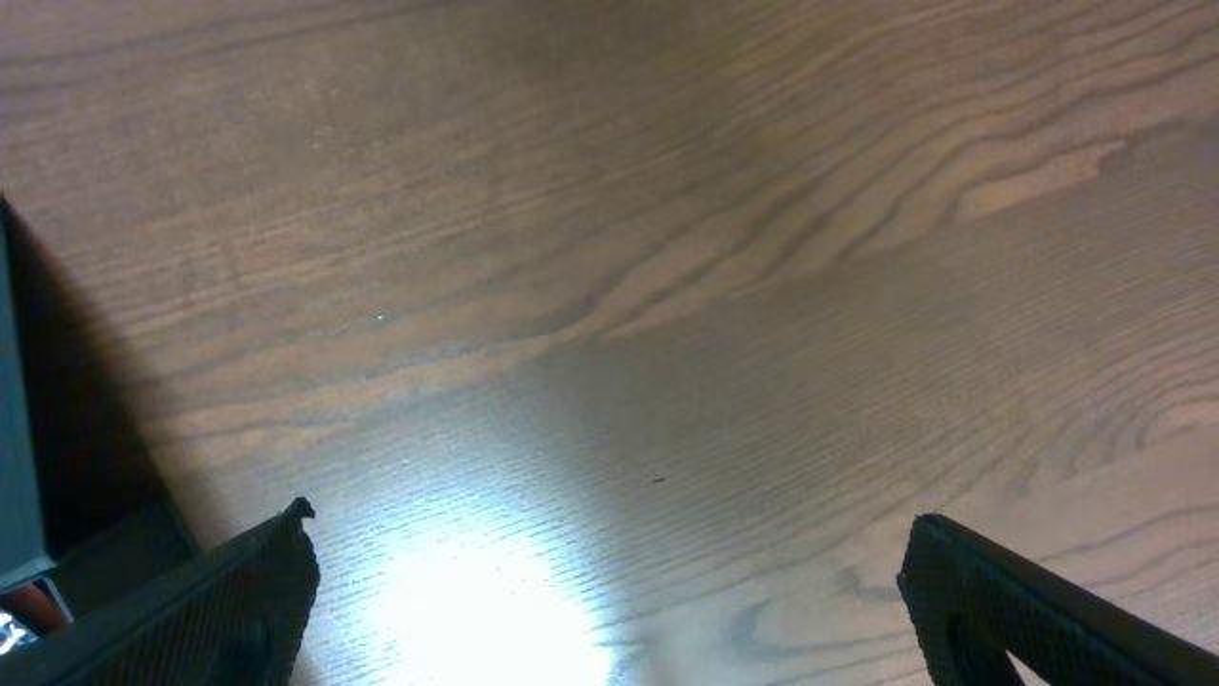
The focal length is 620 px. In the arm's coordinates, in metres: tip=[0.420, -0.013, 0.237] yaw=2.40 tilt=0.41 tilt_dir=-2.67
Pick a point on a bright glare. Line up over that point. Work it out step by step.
Bright glare: pixel (477, 601)
Spot straight below the gripper: (539, 384)
Offset right in the image ≈ -0.035 m
Offset up in the image ≈ -0.123 m
Image right, in the arm's axes = (cos(yaw), sin(yaw)) = (cos(2.40), sin(2.40)) = (-0.737, 0.675)
Image up, in the arm's axes = (-sin(yaw), cos(yaw)) = (-0.675, -0.737)
Move = offset right × image right + offset up × image up = -0.035 × (-0.737, 0.675) + (-0.123) × (-0.675, -0.737) = (0.109, 0.067) m
Goal = tip + move = (0.420, -0.013) + (0.109, 0.067) = (0.529, 0.054) m
Length of the move = √(0.109² + 0.067²) = 0.128 m
Lined up to begin with (within 0.02 m)? 0.128 ≥ 0.02, so no
